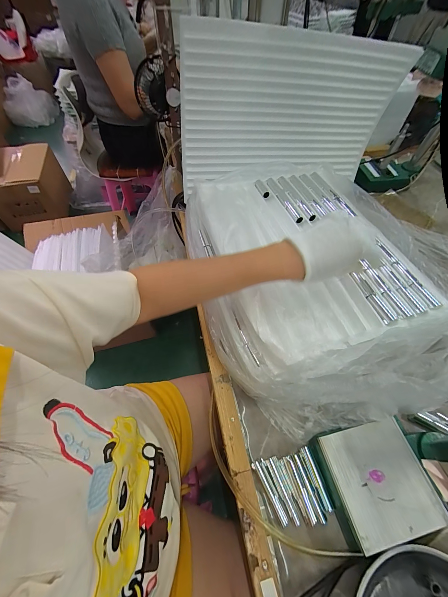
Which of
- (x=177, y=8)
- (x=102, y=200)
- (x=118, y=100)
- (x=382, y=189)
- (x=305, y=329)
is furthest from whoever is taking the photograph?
(x=102, y=200)

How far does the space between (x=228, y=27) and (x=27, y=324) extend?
1.775 ft

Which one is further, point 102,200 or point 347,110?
point 102,200

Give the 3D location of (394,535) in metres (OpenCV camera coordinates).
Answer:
(0.203, 0.282, 0.282)

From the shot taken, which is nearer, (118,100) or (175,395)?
(175,395)

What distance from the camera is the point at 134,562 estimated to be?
10.93 inches

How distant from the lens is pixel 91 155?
4.085 feet

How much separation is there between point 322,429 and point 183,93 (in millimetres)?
648

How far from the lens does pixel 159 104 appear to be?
1.988 feet

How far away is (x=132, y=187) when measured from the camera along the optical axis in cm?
158.4

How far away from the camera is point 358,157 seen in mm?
654

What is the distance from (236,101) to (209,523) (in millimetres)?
838

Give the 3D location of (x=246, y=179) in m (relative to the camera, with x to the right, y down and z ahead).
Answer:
(0.051, -0.275, 0.546)

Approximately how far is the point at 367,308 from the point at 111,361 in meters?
1.066

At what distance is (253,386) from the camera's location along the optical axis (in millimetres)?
348

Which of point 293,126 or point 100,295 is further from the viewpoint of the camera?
point 293,126

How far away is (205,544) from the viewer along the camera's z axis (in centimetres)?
41.6

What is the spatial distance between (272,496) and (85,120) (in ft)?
5.068

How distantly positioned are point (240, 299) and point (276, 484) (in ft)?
0.891

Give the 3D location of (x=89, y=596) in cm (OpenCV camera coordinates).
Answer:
(-10.5, 23.4, 18.6)

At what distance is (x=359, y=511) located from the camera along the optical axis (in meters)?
0.292

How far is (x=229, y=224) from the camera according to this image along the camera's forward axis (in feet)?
1.359

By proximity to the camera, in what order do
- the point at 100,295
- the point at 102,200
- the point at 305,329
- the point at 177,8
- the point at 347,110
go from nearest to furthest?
1. the point at 100,295
2. the point at 305,329
3. the point at 177,8
4. the point at 347,110
5. the point at 102,200
